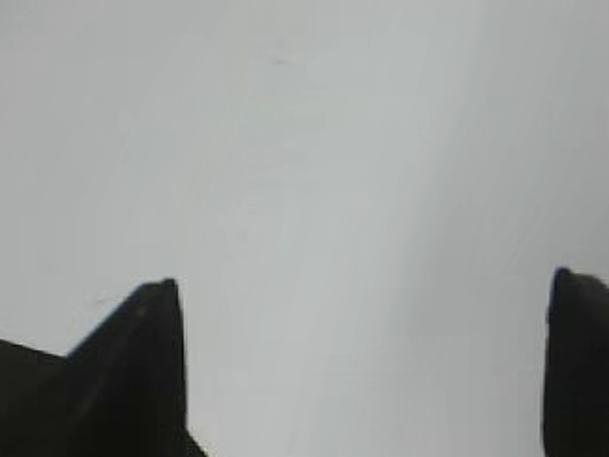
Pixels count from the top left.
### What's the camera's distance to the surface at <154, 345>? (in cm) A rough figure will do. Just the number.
11

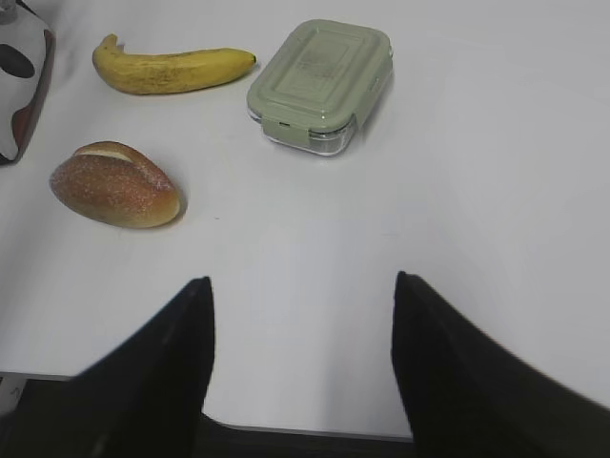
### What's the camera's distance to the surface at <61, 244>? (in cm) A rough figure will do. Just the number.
41

